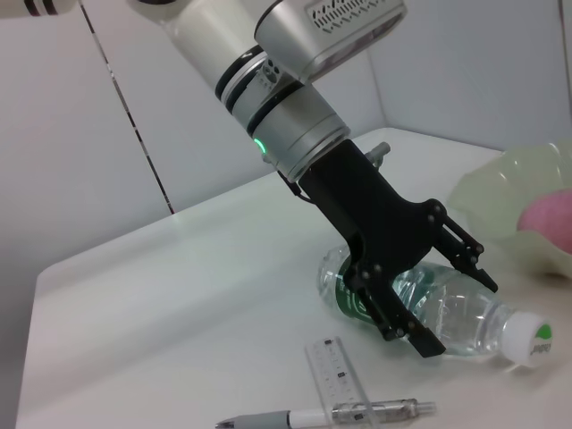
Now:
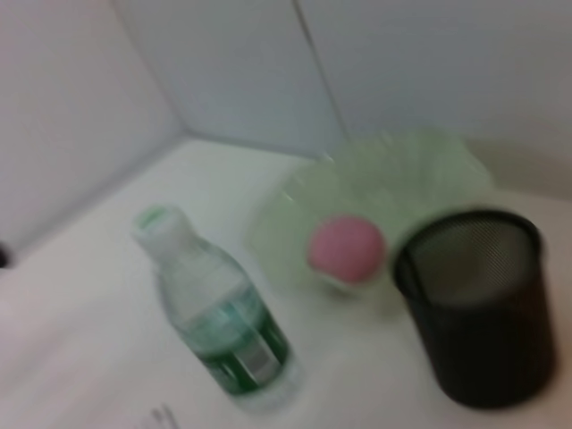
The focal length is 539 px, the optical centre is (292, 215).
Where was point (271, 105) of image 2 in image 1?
[492, 93]
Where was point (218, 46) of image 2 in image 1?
[453, 26]
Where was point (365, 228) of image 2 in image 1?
out of view
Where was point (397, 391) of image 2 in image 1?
out of view
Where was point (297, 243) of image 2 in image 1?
[499, 220]
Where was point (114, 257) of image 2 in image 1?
[297, 209]
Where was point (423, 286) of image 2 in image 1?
out of view
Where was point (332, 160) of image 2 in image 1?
[557, 149]
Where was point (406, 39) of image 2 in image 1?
out of view
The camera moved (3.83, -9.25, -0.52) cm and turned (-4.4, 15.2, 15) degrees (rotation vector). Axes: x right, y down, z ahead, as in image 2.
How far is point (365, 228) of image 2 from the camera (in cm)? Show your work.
Match in image 1: out of view, so can't triangulate
Depth ≈ 44.4 cm
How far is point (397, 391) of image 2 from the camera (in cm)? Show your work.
Match in image 1: out of view, so can't triangulate
Depth ≈ 37.6 cm
